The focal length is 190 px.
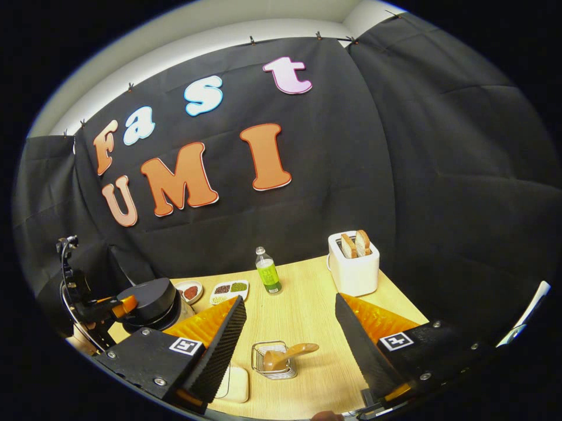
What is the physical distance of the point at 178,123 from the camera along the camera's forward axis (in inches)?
26.83

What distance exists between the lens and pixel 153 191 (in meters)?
0.761

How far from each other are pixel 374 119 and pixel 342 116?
16.3cm

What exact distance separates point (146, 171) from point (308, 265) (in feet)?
3.006

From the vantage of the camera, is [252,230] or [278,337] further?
[252,230]

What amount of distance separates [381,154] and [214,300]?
98.5cm

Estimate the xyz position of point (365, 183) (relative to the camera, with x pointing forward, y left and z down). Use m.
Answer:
(0.764, -0.372, -0.138)

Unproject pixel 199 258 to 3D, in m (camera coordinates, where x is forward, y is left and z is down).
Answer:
(0.859, 0.410, 0.270)

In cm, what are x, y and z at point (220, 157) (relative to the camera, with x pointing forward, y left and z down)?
(73.1, 25.1, -25.2)

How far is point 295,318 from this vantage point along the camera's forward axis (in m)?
0.454

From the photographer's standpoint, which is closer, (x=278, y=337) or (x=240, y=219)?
(x=278, y=337)

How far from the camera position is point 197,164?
732 mm

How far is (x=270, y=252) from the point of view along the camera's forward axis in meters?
0.848

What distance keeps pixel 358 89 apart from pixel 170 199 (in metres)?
1.058

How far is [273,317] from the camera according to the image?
1.570 feet

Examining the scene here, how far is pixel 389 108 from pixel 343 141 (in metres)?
0.306

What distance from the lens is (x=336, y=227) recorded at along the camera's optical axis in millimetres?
815

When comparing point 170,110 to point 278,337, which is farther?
point 170,110

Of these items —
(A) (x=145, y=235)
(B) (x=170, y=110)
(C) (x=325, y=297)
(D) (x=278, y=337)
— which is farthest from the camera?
(A) (x=145, y=235)

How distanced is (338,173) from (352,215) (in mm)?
221

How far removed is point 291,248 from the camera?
84.1 cm

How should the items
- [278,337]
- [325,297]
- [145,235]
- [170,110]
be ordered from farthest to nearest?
[145,235], [170,110], [325,297], [278,337]

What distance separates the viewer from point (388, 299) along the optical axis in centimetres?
40.8
